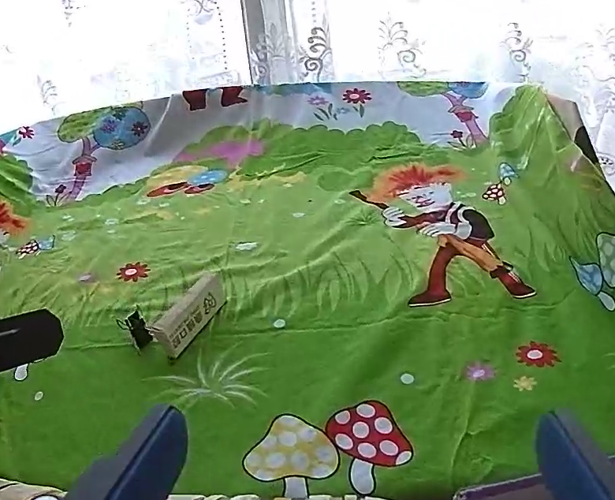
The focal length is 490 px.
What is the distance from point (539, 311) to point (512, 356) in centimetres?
6.2

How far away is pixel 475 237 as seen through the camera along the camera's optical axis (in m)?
0.48

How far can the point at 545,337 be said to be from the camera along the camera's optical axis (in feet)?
1.19

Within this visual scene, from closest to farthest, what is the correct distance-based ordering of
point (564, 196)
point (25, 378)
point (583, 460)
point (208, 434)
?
point (583, 460) → point (208, 434) → point (25, 378) → point (564, 196)

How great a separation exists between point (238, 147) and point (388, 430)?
1.634ft

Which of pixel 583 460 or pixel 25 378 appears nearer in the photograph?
pixel 583 460

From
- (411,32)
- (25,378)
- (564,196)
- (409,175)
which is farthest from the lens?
(411,32)

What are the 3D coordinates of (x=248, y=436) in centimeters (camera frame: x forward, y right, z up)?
(32.7, -4.4, -13.2)

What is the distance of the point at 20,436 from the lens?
1.106 feet

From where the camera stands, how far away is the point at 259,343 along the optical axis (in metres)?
0.40

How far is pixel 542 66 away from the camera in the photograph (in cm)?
75.0

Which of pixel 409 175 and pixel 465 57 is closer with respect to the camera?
pixel 409 175

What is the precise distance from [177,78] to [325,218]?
48.8 centimetres

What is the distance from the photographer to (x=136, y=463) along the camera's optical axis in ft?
0.30

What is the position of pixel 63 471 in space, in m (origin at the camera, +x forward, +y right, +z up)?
(0.311, -0.192, -0.164)

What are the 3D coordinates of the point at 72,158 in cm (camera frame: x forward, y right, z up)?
(71.8, -38.5, 15.0)

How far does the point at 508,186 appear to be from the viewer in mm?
523

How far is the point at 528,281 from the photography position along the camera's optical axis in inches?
16.55

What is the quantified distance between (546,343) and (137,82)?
0.80 meters

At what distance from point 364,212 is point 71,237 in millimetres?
371

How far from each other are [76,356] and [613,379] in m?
0.46

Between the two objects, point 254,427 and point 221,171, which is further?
point 221,171

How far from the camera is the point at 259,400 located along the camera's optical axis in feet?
1.16
